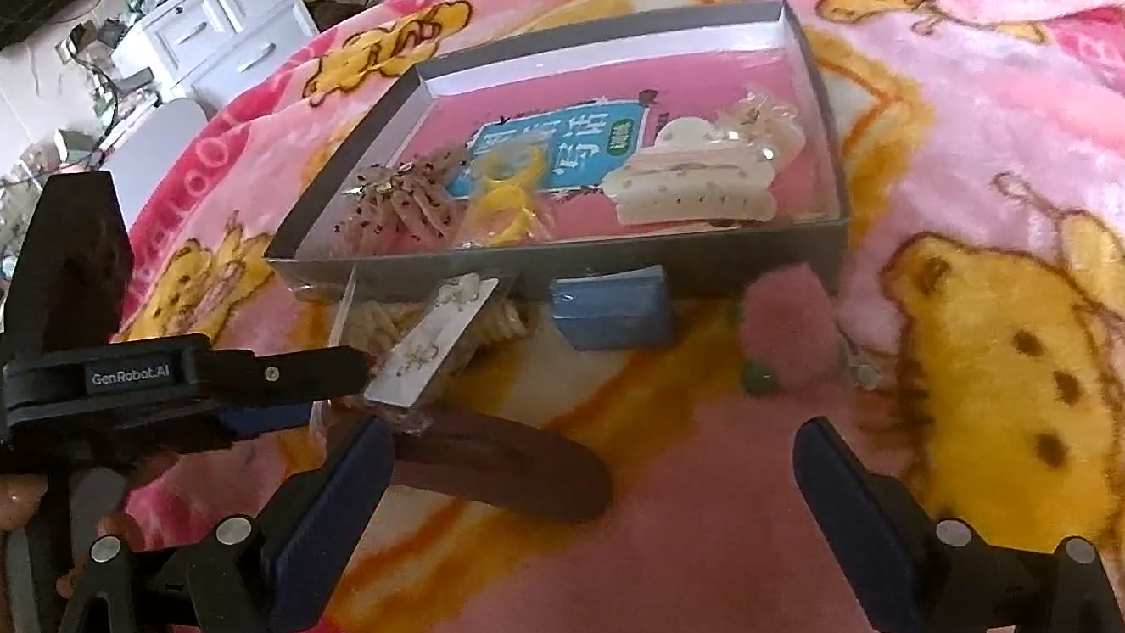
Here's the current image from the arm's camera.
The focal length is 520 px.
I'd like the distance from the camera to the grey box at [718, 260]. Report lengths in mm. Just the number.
189
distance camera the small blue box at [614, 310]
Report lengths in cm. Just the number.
18
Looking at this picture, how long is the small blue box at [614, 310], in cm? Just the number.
4
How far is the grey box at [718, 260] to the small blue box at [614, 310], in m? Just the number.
0.04
